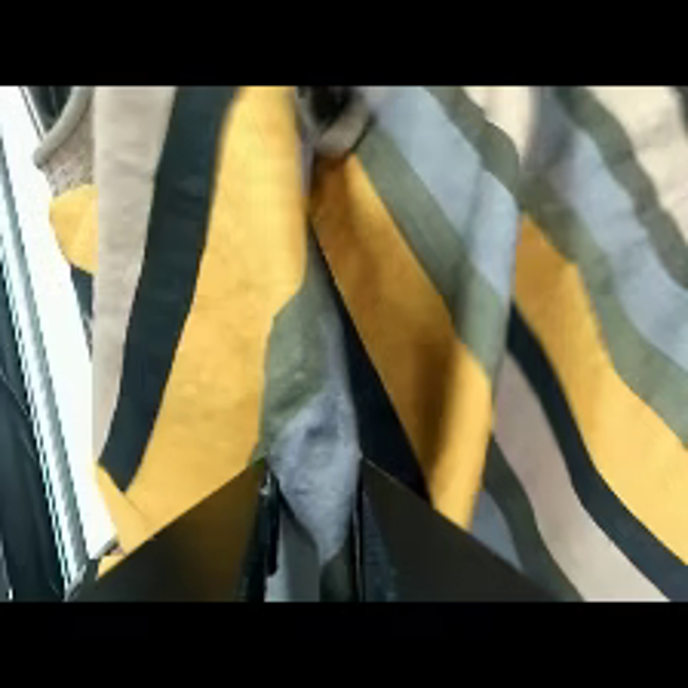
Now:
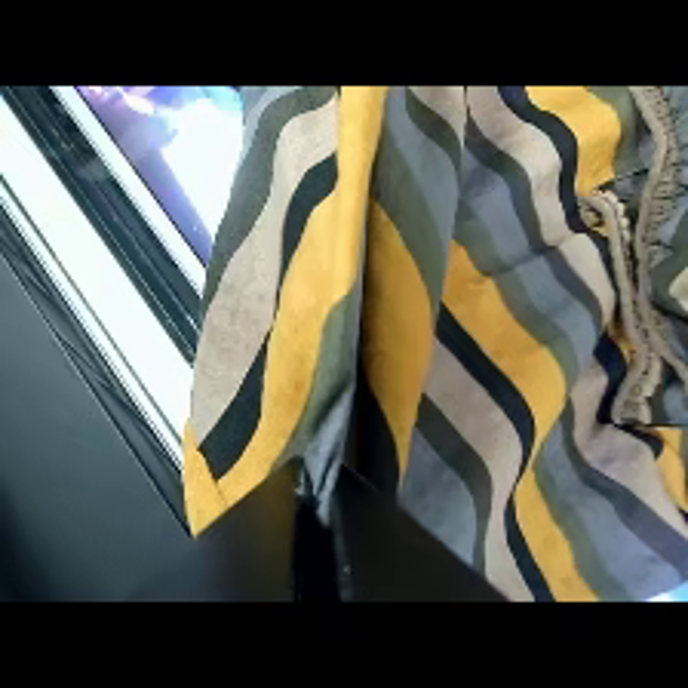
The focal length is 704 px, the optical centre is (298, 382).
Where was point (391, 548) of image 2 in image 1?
on the gripper
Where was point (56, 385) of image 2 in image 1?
out of view
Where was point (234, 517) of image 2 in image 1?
on the gripper
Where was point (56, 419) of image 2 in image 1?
out of view
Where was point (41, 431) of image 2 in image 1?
out of view
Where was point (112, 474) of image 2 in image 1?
out of view
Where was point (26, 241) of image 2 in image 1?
out of view
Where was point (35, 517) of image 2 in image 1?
out of view
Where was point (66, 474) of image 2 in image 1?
out of view
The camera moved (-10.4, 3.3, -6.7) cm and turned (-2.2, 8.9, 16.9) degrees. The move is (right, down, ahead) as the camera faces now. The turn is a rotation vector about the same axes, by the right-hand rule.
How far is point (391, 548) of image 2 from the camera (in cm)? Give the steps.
Match in image 1: it moves with the camera, so can't triangulate
Depth ≈ 11.3 cm
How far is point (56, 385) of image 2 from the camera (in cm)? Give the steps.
Match in image 1: out of view, so can't triangulate
Depth ≈ 43.0 cm
